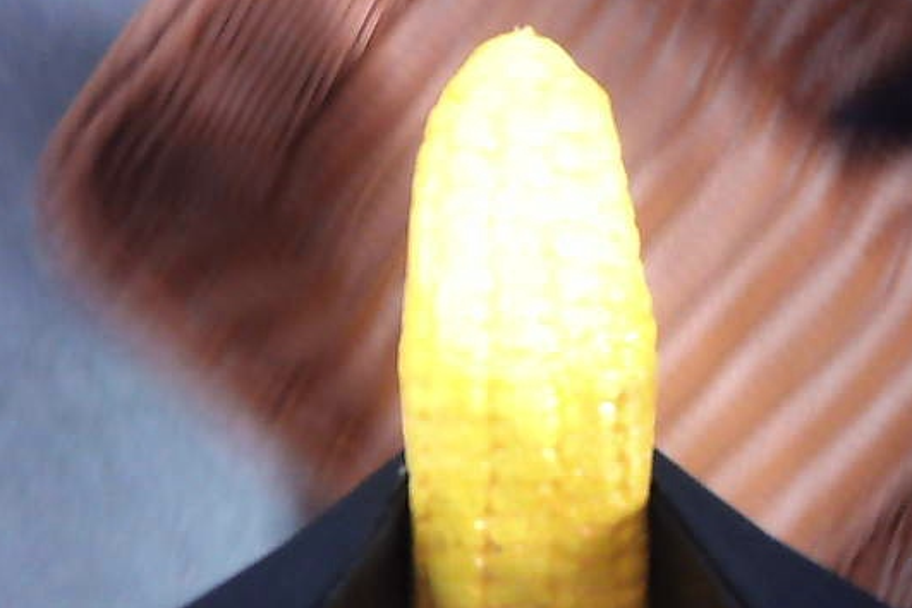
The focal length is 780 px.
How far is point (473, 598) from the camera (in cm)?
9.9
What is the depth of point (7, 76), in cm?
28.9
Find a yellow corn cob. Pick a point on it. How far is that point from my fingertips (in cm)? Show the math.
Where the fingertips would meet: pixel (527, 469), depth: about 13.3 cm
Yellow corn cob: pixel (528, 337), depth: about 9.8 cm
Ahead = object depth - fingertip depth = 9.8 - 13.3 = -3.5 cm
Right of the fingertips: about 0.0 cm
Down from the fingertips: about -2.4 cm
Distance = sqrt(ahead^2 + right^2 + down^2) = sqrt((-3.5)^2 + 0.0^2 + (-2.4)^2) = 4.2 cm
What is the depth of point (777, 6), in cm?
28.4
